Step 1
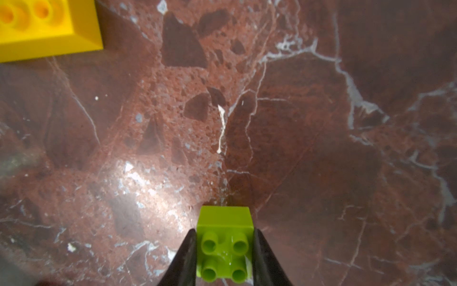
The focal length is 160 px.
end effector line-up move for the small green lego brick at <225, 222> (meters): right 0.001, up 0.013
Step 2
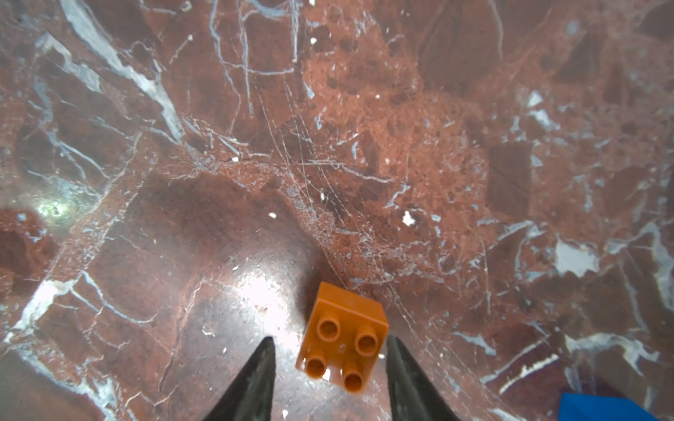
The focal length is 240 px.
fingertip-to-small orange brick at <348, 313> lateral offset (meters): right 0.007
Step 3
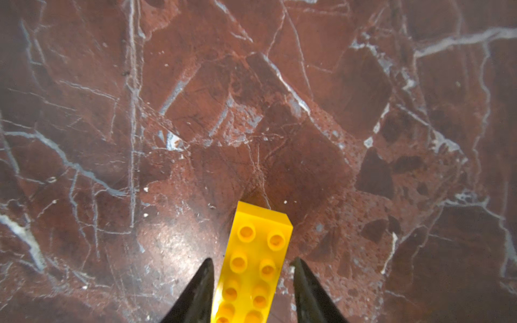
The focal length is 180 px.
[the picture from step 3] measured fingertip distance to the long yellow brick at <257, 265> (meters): 0.003
